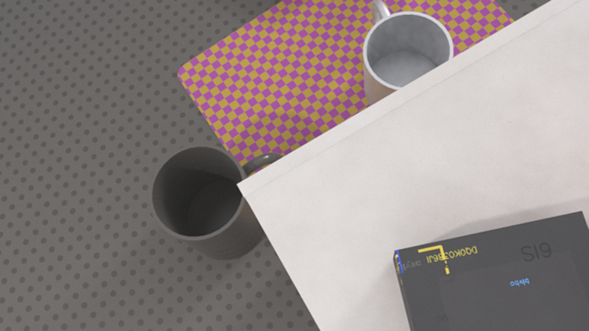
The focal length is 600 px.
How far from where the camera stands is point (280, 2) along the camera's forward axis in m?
0.667

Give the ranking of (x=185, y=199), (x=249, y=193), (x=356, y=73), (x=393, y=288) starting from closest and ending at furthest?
(x=393, y=288), (x=249, y=193), (x=185, y=199), (x=356, y=73)

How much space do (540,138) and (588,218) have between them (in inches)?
1.90

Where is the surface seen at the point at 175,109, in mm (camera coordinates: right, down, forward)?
(-128, -60, 643)

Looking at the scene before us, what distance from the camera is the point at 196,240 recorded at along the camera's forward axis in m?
0.486

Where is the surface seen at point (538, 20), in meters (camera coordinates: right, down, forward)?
(0.141, -0.084, 0.345)

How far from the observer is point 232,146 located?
621 mm

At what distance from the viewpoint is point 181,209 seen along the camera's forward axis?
579 mm

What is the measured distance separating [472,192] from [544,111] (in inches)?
2.43

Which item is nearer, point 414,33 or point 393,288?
point 393,288

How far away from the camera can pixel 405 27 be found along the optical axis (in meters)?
0.580

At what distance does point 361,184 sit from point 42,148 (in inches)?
17.61

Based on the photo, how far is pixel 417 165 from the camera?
1.078ft

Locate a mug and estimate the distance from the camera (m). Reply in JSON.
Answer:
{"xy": [401, 50], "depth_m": 0.623}

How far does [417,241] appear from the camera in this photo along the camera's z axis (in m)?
0.316

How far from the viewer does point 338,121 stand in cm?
61.5

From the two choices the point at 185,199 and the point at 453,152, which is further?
the point at 185,199

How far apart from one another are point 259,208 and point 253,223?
0.685ft
